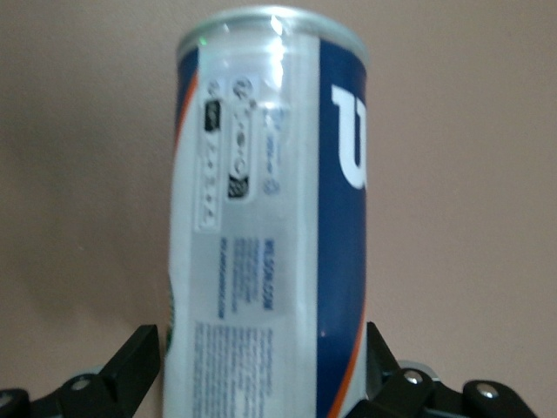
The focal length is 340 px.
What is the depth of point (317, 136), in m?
0.098
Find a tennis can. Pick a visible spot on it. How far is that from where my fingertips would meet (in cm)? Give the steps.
Where the fingertips would meet: pixel (258, 333), depth ≈ 16.4 cm
Tennis can: pixel (269, 174), depth ≈ 9.5 cm
Forward = object depth − fingertip depth = 9.5 − 16.4 = -6.9 cm
Right of the fingertips ≈ 0.8 cm
Down from the fingertips ≈ -7.0 cm
Total distance = √(forward² + right² + down²) = √((-6.9)² + 0.8² + (-7.0)²) = 9.9 cm
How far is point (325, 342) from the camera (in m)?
0.095
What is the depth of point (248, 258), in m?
0.093
